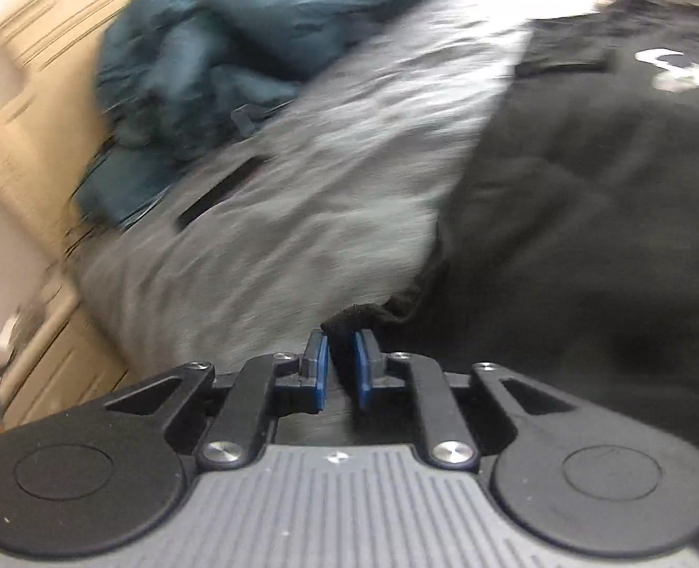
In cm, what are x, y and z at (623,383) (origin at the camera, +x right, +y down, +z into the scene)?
(10.6, 4.1, 12.0)

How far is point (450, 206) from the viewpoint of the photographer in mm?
233

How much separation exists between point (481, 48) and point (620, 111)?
0.907ft

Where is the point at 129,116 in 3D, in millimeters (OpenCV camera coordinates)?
(-483, -357, 693)

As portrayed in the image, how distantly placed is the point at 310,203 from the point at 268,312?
0.374 feet

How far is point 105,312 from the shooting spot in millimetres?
523

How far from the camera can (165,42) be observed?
0.64 metres

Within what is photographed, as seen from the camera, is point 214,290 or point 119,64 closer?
point 214,290

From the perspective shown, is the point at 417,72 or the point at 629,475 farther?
the point at 417,72

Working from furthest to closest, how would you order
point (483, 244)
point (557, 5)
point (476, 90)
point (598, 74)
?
point (557, 5) → point (476, 90) → point (598, 74) → point (483, 244)

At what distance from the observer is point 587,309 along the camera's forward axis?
0.15 metres

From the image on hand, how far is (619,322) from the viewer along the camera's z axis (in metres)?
0.13

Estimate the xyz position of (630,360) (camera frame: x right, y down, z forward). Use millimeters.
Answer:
(111, 33, 122)

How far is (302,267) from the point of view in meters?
0.27

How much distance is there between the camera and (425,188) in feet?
0.87

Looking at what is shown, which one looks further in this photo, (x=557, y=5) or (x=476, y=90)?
(x=557, y=5)

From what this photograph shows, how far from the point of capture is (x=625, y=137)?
191 mm

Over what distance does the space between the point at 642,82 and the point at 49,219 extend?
119.2cm

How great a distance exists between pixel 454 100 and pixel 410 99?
0.228ft

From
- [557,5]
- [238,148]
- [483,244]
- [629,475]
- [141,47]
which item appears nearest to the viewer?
[629,475]

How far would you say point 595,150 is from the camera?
20.0cm

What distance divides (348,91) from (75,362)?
31.64 inches

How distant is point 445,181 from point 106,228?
0.76 metres
